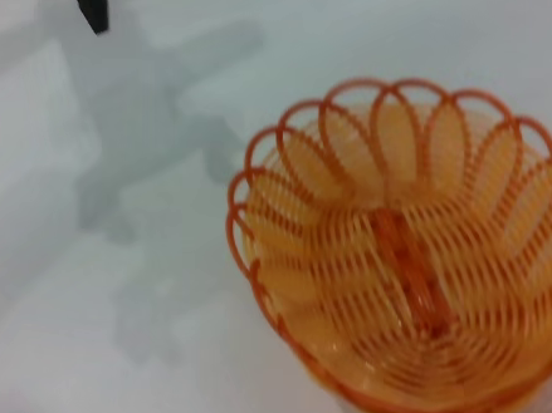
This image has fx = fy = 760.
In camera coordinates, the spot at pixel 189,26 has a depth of 0.576 meters.
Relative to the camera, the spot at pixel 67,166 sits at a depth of 0.473 meters.
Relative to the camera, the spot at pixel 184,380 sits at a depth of 0.335 meters.
